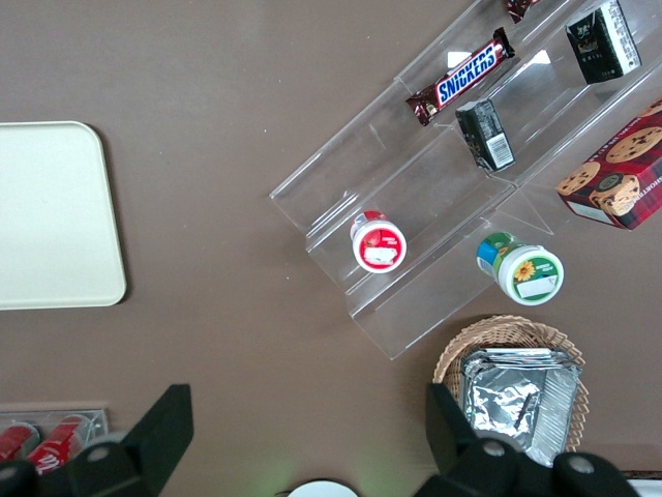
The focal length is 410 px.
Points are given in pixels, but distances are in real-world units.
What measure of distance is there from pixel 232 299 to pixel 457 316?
1.136ft

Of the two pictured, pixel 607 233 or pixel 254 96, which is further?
pixel 607 233

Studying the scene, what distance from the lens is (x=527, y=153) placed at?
1.822 ft

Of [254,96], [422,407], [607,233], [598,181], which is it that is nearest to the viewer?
[598,181]

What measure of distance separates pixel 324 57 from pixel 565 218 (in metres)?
0.371

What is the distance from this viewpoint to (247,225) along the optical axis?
58.3 cm

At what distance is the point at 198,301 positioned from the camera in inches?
24.09

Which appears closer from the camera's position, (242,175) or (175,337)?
(242,175)

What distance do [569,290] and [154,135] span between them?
0.634m

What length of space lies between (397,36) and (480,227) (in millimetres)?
269

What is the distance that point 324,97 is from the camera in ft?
1.772

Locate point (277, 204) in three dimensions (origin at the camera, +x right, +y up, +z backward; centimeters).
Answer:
(-8.3, 5.7, -57.4)

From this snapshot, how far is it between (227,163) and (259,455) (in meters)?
0.478

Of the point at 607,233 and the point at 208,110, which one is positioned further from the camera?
the point at 607,233

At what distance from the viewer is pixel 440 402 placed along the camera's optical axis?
0.406 feet

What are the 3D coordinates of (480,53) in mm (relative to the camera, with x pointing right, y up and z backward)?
(152, 204, -439)

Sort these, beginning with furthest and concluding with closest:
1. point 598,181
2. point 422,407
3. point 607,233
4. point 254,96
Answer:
point 422,407, point 607,233, point 254,96, point 598,181

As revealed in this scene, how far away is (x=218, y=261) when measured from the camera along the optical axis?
595 mm

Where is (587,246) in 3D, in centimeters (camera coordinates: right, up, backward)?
(36.7, -0.2, -60.7)

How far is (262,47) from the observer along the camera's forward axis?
52.0 cm

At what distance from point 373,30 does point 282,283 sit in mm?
361

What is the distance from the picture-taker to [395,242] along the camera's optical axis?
0.382m

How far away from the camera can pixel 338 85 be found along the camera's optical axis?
53.6cm
